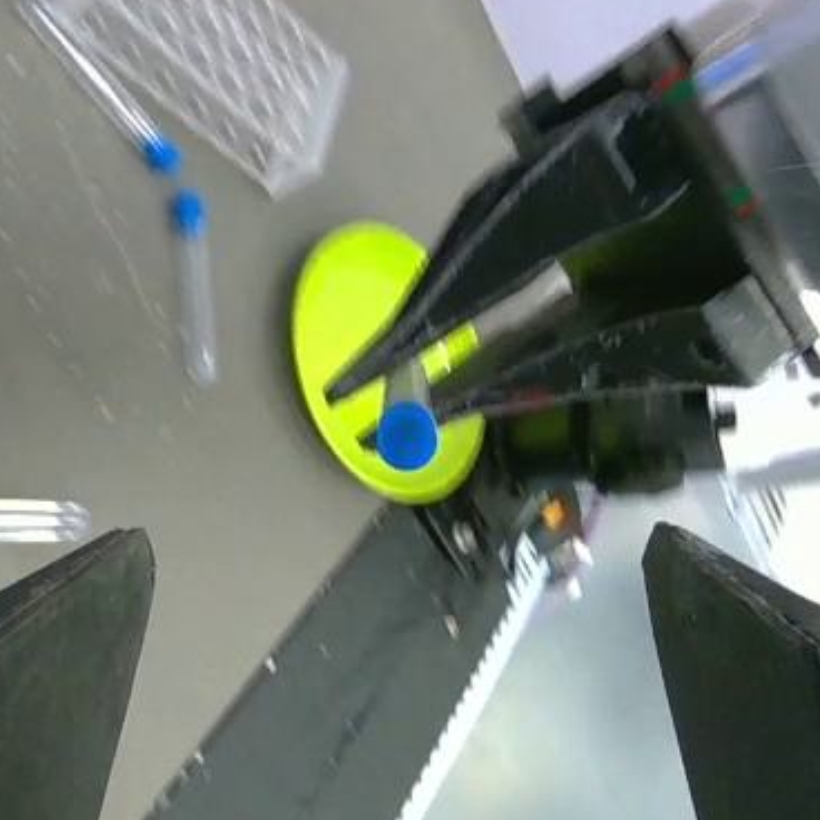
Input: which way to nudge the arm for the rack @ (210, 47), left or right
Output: left
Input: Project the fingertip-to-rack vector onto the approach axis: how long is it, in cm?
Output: 34.3
